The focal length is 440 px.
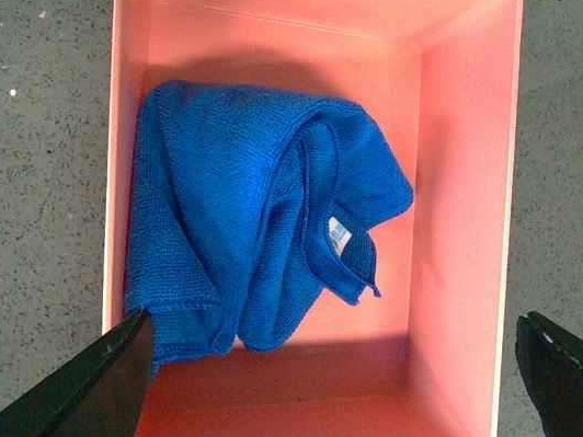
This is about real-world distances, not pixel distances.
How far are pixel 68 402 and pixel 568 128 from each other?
0.481 metres

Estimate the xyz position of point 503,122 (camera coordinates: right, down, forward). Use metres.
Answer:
(0.133, -0.061, 0.274)

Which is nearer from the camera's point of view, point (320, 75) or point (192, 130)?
point (192, 130)

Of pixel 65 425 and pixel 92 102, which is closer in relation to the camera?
pixel 65 425

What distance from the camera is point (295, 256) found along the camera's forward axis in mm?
303

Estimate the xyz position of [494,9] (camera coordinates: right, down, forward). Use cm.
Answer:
(13.3, -13.7, 28.6)

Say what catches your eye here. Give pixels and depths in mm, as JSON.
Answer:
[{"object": "blue towel", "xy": [253, 226], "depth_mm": 261}, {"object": "salmon-pink bin", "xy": [466, 176], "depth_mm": 300}]

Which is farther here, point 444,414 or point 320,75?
point 320,75

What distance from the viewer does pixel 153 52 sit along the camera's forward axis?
30.6cm

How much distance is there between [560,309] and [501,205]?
0.733 feet

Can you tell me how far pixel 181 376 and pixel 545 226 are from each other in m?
0.355

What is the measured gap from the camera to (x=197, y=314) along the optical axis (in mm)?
259

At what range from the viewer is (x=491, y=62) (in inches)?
11.23

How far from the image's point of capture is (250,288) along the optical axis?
28.8cm

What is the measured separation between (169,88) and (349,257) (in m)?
0.171

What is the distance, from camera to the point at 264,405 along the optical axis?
32.6 cm

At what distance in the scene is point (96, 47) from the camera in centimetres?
30.1

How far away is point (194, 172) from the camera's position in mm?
272
